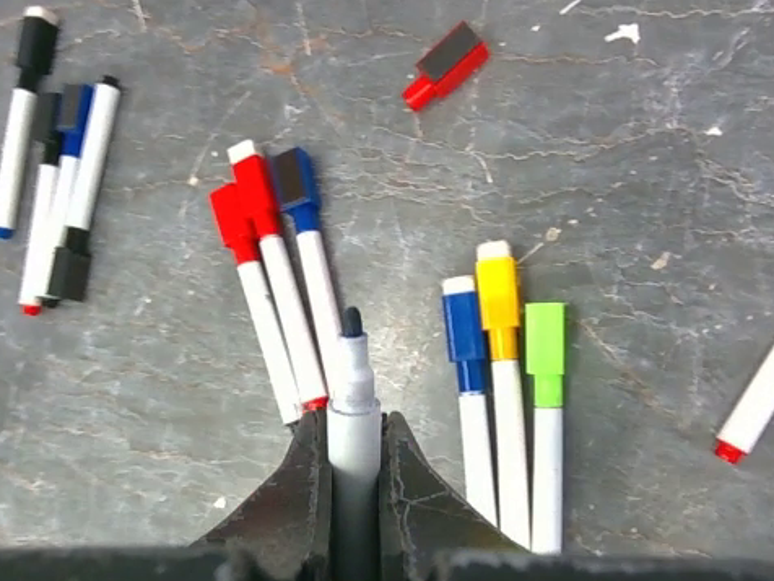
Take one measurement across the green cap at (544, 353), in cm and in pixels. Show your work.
Real size ~ 3.4 cm
Edge pixels: (544, 303), (544, 407)
Size in the image = 407 - 303 = 104 px
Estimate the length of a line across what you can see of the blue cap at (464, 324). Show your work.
Real size ~ 4.1 cm
Edge pixels: (460, 277), (471, 393)
Size in the image = sqrt((471 - 460)**2 + (393 - 277)**2) = 117 px
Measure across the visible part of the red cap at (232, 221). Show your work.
Real size ~ 3.2 cm
Edge pixels: (221, 188), (246, 260)
Size in the image = sqrt((246 - 221)**2 + (260 - 188)**2) = 76 px
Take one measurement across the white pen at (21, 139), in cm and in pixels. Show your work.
Real size ~ 11.1 cm
Edge pixels: (5, 238), (43, 9)
Size in the image = sqrt((43 - 5)**2 + (238 - 9)**2) = 232 px
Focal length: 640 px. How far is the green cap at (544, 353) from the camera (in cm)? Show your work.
Depth = focal length * real size / size in the image = 640 * 3.4 / 104 = 20.9 cm
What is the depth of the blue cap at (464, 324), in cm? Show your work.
Depth = focal length * real size / size in the image = 640 * 4.1 / 117 = 22.4 cm
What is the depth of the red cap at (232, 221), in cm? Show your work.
Depth = focal length * real size / size in the image = 640 * 3.2 / 76 = 26.9 cm
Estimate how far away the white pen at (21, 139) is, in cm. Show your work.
Depth = focal length * real size / size in the image = 640 * 11.1 / 232 = 30.6 cm
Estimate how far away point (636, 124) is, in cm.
21.4
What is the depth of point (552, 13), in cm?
22.6
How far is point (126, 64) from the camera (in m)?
0.29
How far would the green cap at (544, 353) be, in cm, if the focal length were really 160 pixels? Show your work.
Depth = focal length * real size / size in the image = 160 * 3.4 / 104 = 5.2 cm
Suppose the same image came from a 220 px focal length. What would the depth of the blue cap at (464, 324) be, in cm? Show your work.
Depth = focal length * real size / size in the image = 220 * 4.1 / 117 = 7.7 cm
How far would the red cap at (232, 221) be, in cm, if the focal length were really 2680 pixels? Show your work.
Depth = focal length * real size / size in the image = 2680 * 3.2 / 76 = 112.8 cm
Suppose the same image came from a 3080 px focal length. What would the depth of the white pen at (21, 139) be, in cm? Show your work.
Depth = focal length * real size / size in the image = 3080 * 11.1 / 232 = 147.4 cm
